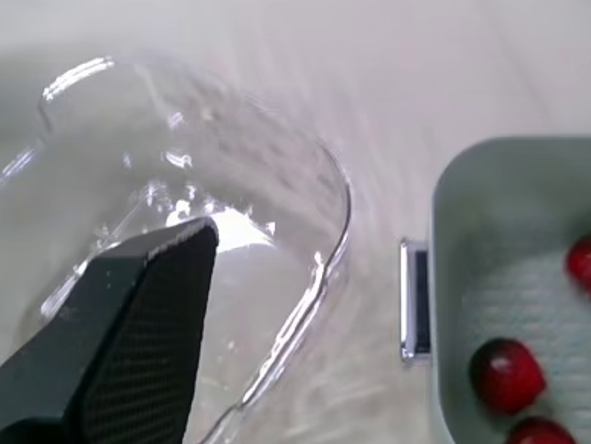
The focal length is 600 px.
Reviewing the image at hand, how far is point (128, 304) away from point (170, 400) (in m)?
0.02

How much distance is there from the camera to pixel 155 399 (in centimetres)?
7.6

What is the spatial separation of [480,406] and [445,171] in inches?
3.99

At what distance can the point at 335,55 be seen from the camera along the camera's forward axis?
1.143 feet

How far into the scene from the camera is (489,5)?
1.155ft

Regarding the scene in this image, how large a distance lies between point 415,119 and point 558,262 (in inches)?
4.27

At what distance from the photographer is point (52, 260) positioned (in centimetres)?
31.6

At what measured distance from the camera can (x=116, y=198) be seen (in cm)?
32.6

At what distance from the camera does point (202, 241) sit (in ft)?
0.32

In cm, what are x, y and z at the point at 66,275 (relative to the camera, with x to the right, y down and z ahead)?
(-11.3, 2.6, 31.1)

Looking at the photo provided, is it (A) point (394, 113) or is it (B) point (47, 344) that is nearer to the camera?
(B) point (47, 344)

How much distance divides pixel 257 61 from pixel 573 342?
0.23m

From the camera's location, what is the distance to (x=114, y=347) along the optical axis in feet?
0.22

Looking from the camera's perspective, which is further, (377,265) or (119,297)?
(377,265)

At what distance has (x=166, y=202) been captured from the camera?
319mm

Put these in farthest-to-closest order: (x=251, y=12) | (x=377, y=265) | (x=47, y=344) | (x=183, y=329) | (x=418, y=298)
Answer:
1. (x=251, y=12)
2. (x=377, y=265)
3. (x=418, y=298)
4. (x=183, y=329)
5. (x=47, y=344)

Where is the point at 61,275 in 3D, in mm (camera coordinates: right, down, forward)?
(-116, 26, 311)

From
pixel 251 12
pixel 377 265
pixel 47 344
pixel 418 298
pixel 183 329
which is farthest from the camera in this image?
pixel 251 12

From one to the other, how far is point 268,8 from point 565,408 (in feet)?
0.93

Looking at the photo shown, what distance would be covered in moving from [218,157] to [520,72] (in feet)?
0.58

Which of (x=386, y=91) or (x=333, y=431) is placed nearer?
(x=333, y=431)

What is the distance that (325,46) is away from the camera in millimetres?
352

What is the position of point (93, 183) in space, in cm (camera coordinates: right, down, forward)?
(-10.8, -2.1, 33.2)
